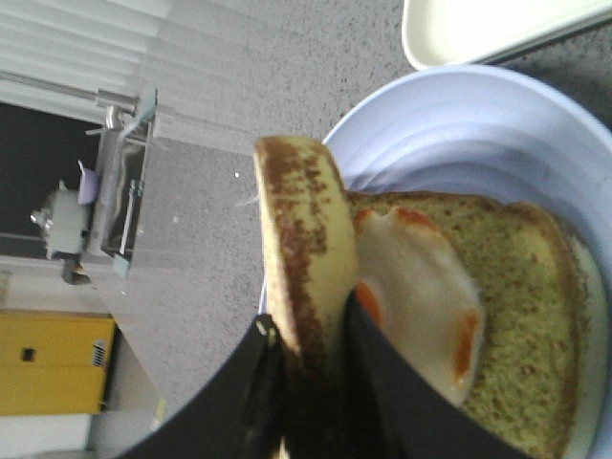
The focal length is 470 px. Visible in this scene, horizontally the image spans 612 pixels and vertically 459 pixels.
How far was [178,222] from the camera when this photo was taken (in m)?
0.62

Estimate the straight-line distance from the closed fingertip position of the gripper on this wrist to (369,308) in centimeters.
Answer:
7.0

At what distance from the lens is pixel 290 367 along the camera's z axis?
0.10 metres

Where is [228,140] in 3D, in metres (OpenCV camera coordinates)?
(-0.078, -0.081, 0.488)

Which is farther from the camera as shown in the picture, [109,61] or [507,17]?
[109,61]

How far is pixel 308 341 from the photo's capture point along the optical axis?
0.10 m

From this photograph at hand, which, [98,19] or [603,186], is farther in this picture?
[98,19]

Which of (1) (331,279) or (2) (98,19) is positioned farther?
(2) (98,19)

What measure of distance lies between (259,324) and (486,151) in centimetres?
12.9

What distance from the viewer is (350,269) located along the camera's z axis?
0.10 metres

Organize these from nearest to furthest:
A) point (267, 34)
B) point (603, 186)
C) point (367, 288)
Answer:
point (603, 186)
point (367, 288)
point (267, 34)

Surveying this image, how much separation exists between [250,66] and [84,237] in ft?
5.04

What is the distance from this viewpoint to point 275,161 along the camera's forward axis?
11.0cm

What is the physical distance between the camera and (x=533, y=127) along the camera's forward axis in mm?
150

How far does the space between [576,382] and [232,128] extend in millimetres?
405

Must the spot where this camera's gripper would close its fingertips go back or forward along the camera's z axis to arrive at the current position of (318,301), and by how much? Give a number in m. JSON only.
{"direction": "back", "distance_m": 0.019}

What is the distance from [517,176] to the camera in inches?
6.93

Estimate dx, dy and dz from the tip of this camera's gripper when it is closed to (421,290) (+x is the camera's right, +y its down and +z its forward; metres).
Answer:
(0.037, -0.007, 0.045)

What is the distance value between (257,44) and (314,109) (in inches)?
6.36

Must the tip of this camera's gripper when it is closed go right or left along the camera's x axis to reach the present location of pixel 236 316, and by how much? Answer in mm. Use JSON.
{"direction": "left", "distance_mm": 58}

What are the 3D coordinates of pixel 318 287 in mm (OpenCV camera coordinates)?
(3, 14, 98)

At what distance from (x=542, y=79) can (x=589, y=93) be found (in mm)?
20

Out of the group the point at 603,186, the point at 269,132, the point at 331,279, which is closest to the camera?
the point at 331,279

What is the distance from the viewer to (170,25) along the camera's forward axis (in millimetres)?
903

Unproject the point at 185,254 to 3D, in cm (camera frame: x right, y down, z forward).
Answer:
(-14.2, 4.4, 56.5)

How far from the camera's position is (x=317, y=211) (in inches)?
4.03

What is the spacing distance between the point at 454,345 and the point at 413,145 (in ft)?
0.32
